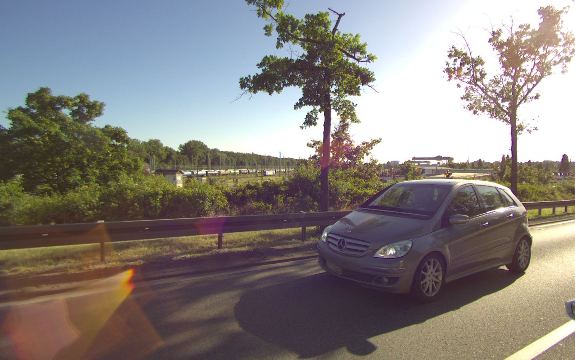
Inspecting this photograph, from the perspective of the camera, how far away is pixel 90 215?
7.92 m

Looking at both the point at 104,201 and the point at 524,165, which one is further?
the point at 524,165

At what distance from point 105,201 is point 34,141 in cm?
791

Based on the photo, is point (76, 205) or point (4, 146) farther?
point (4, 146)

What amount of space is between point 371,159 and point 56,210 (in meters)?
13.8

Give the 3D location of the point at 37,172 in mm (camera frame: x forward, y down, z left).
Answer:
(11969, -300, 9922)

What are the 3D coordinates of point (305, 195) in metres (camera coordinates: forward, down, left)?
(11.66, 0.58, -0.68)

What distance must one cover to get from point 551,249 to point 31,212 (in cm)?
1251

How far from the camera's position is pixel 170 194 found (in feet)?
31.5

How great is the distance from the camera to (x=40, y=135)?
13.4 metres

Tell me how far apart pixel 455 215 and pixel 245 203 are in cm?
715

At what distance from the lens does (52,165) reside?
1474 cm

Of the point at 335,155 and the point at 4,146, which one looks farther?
the point at 335,155

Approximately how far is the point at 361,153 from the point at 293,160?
13.2ft

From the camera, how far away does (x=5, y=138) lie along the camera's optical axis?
11256mm

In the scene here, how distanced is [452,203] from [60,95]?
48.4ft

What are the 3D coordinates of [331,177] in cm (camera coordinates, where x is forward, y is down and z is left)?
(1243, -11, -182)

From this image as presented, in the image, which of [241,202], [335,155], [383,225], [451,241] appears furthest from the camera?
[335,155]

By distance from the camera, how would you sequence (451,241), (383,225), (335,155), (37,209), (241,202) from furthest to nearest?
(335,155) → (241,202) → (37,209) → (383,225) → (451,241)

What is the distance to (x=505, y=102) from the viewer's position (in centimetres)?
1441

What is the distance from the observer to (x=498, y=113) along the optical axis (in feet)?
52.3

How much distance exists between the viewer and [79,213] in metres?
7.91

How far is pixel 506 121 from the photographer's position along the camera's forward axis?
14.7 m
